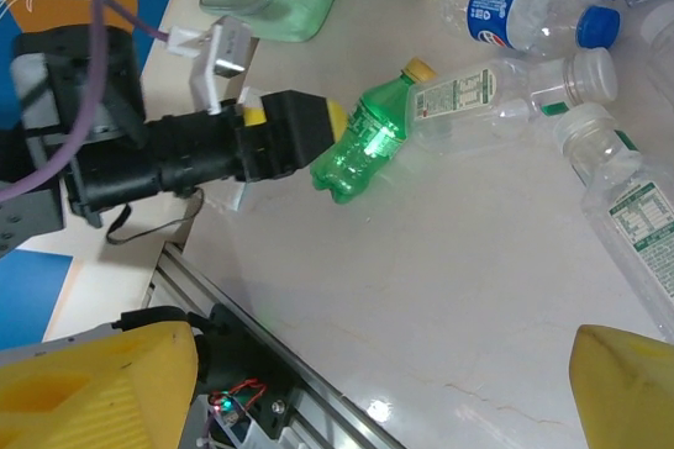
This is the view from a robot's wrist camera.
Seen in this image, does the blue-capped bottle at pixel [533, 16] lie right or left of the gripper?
right
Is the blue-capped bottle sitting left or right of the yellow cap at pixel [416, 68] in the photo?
right
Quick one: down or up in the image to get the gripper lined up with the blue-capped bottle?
up
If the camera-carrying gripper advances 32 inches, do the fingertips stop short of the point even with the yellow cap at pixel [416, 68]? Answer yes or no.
no
